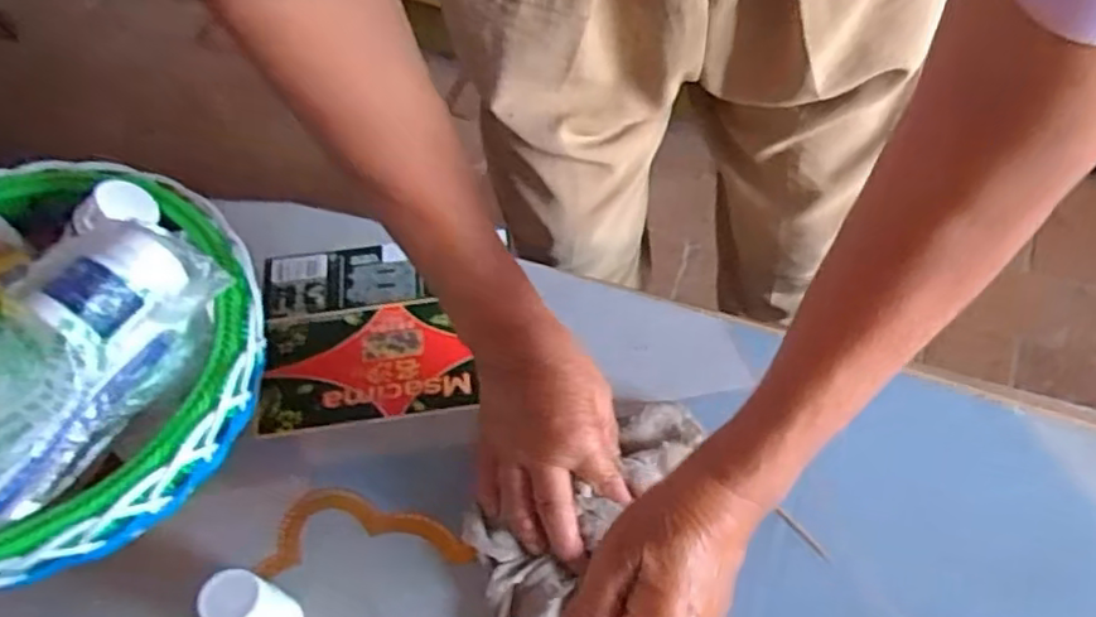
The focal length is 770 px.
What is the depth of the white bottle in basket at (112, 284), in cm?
36.5
